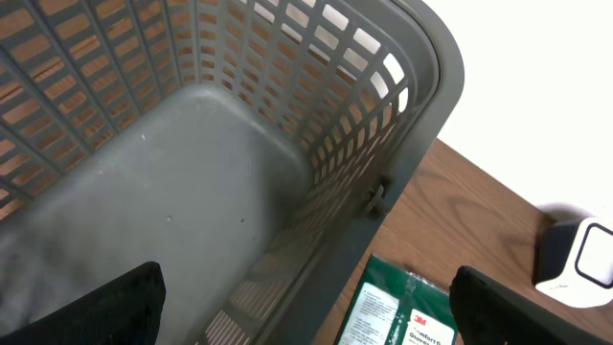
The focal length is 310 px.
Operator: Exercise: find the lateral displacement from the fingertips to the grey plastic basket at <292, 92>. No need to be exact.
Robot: left by 20 mm
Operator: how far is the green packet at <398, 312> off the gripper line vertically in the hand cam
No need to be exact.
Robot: down by 268 mm
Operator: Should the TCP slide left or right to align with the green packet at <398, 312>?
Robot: right
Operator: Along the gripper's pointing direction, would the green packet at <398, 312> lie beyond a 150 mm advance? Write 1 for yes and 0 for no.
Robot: 1
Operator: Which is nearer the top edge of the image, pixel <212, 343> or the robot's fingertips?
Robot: the robot's fingertips
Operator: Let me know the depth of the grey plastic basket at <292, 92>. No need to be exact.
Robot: about 377 mm
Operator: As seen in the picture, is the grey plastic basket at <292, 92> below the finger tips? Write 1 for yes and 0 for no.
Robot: 0
